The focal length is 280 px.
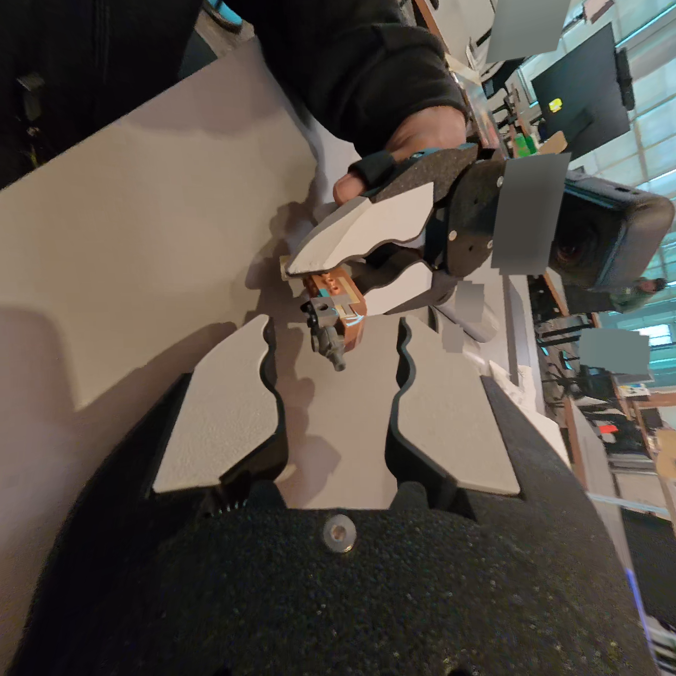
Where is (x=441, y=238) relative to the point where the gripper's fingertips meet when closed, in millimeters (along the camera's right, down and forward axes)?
(67, -54, 38)

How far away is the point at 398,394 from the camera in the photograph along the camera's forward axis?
0.085 m

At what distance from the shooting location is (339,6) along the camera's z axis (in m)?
0.207

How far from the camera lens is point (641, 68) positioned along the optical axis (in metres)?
4.309

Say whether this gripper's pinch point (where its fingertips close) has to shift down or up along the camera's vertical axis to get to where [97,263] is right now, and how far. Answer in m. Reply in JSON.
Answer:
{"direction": "up", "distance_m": 0.026}

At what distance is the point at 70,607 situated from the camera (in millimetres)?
44

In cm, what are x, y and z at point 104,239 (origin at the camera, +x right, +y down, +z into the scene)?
(-11.3, -4.7, 13.7)

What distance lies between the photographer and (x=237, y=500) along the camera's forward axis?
67 mm

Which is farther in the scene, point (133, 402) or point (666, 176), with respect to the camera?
point (666, 176)

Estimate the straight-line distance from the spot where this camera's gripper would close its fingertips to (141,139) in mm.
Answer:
153

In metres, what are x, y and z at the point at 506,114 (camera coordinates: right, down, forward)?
(2.206, -2.926, 3.714)

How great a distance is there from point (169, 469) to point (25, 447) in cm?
8.9

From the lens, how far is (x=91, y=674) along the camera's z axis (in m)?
0.036

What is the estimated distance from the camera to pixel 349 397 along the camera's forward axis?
22.4 cm

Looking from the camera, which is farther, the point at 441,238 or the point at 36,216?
the point at 441,238

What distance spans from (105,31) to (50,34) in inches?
1.19

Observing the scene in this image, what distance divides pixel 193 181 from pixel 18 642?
0.705ft

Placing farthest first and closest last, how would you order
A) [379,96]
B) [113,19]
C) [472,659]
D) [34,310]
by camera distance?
[379,96]
[113,19]
[34,310]
[472,659]

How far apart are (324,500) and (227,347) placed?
5.38 inches

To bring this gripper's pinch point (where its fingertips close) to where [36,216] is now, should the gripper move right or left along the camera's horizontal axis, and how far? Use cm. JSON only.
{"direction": "left", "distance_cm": 13.0}

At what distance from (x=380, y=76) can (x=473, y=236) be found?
0.142m

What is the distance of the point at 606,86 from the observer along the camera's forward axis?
147.69 inches

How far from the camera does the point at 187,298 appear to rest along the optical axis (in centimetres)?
15.8

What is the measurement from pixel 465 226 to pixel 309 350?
0.432 ft

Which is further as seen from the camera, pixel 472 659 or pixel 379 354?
pixel 379 354

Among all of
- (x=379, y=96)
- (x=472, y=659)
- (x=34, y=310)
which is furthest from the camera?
(x=379, y=96)

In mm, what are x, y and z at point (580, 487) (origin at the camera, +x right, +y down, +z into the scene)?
(52, 32, 61)
